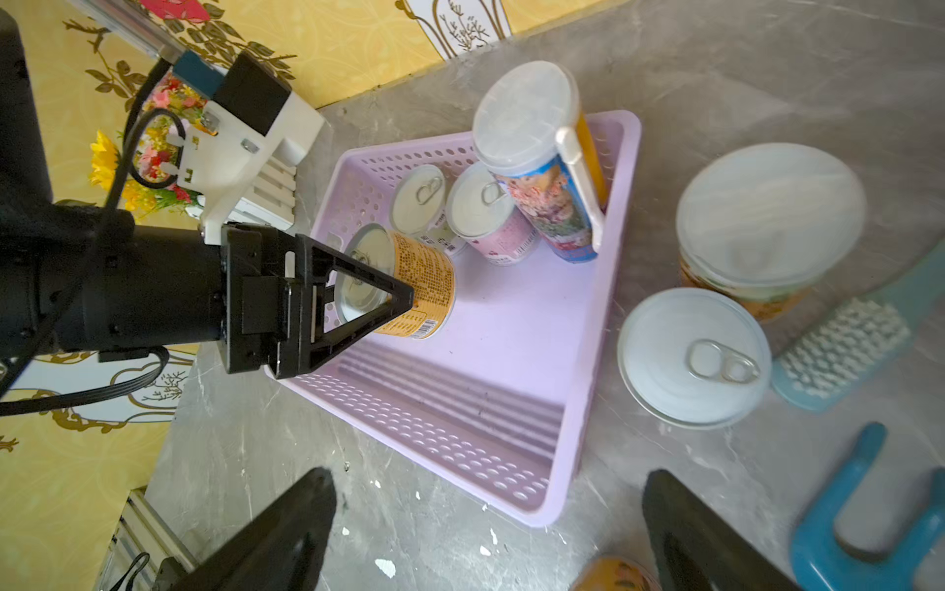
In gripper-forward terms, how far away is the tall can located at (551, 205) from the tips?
Approx. 15.9 cm.
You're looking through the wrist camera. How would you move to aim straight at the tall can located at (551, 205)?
Shift it 4.4 cm right and 4.0 cm up.
